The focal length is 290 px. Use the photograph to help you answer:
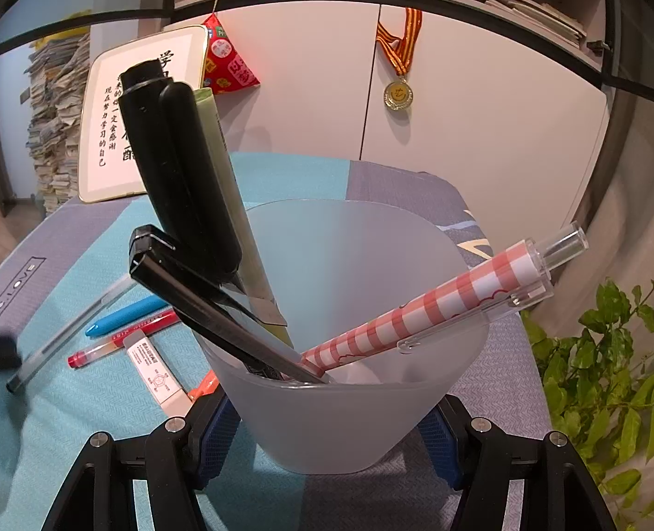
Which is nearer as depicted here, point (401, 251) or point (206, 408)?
point (206, 408)

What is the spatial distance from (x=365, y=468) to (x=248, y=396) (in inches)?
3.18

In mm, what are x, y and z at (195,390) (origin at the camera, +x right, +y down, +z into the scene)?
(-66, 61, 122)

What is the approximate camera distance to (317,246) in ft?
0.34

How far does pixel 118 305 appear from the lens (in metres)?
0.17

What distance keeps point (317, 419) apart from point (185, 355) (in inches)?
4.56

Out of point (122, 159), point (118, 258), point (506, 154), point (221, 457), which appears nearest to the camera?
point (221, 457)

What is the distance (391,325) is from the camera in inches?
2.79

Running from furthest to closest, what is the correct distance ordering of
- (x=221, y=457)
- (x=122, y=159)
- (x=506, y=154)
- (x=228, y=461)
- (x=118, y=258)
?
(x=506, y=154) > (x=122, y=159) > (x=118, y=258) > (x=228, y=461) > (x=221, y=457)

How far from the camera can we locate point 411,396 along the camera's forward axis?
58 mm

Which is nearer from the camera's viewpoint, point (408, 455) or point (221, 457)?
point (221, 457)

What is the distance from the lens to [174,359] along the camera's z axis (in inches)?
5.59

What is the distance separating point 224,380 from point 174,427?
0.092 ft

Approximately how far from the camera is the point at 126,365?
0.433 ft

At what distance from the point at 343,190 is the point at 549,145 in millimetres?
494

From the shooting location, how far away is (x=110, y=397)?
11.4cm

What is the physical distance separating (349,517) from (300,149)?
62.8 centimetres

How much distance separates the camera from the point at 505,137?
461 millimetres

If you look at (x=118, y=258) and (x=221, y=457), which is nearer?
(x=221, y=457)

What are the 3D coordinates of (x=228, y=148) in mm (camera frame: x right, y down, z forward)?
(-233, -284, 618)

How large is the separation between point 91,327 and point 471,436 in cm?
21.4

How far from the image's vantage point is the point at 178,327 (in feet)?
0.53

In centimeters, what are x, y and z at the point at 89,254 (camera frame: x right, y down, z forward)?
(-23.1, -1.7, 20.8)
